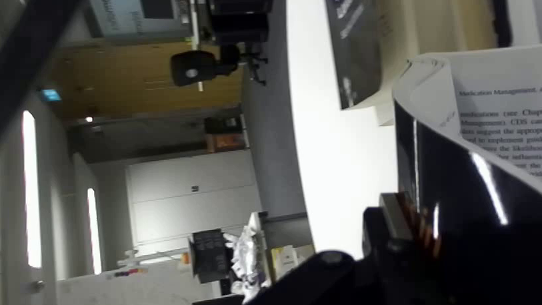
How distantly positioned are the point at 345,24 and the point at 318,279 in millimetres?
291

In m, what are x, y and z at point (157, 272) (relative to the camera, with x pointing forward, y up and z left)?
(3.269, -0.842, 0.779)

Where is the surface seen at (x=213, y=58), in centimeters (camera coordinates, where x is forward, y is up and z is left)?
(594.5, 118.5, 70.1)

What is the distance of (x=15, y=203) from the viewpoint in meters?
4.659

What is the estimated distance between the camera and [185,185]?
6930 millimetres

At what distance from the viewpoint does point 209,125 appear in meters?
7.047

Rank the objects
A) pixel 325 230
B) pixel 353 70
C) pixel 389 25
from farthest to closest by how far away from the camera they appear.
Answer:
1. pixel 325 230
2. pixel 353 70
3. pixel 389 25

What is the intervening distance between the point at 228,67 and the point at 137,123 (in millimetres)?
1710

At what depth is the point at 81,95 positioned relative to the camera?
6604 mm

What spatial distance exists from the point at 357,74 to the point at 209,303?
2.691 meters

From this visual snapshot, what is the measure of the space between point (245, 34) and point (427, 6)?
5.093m

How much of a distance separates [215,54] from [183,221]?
2.454 meters

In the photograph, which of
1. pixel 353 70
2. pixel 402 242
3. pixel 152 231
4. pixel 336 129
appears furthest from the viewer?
pixel 152 231

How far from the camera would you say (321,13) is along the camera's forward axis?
745 millimetres

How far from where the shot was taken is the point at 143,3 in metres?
5.809

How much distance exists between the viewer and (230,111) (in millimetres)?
7085

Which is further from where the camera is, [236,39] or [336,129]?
[236,39]

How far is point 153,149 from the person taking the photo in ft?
22.721

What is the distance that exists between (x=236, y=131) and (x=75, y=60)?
233.2 cm

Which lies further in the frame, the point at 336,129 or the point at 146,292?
the point at 146,292

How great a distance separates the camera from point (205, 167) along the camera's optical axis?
23.143 ft

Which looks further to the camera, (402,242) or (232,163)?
(232,163)

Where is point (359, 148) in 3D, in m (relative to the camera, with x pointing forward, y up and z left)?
(0.656, 0.006, -0.131)
